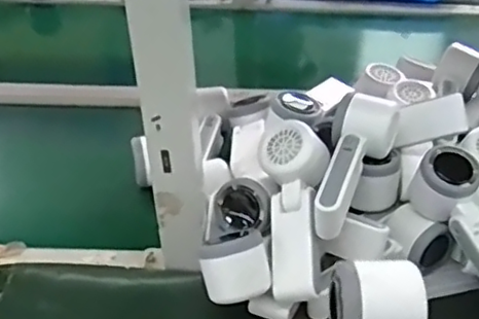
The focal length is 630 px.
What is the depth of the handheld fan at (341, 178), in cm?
58.4
